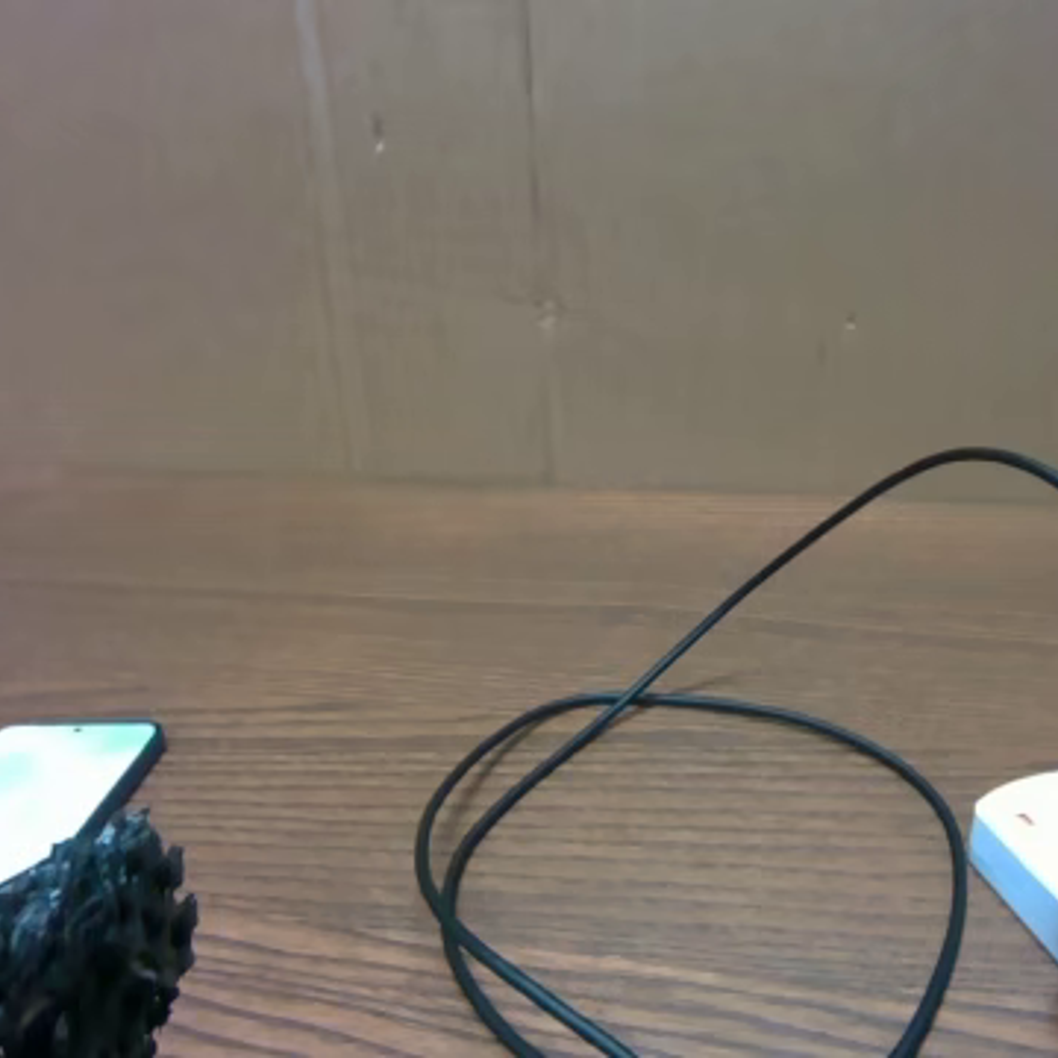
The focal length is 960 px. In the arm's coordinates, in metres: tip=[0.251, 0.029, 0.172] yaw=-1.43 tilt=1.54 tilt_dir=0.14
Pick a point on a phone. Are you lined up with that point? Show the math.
Phone: at (51, 777)
Spot straight below the gripper: below the image
Offset right in the image: about -0.248 m
Offset up in the image: about 0.223 m
Image right, in the arm's axes = (cos(yaw), sin(yaw)) = (cos(-1.43), sin(-1.43)) = (0.140, -0.990)
Image up, in the arm's axes = (-sin(yaw), cos(yaw)) = (0.990, 0.140)
Move = offset right * image right + offset up * image up = -0.248 * (0.140, -0.990) + 0.223 * (0.990, 0.140) = (0.186, 0.277) m
Target = tip + move = (0.251, 0.029) + (0.186, 0.277) = (0.437, 0.306) m
Distance to move = sqrt(0.186^2 + 0.277^2) = 0.334 m
Lined up (within 0.02 m)? 0.334 >= 0.02, so no
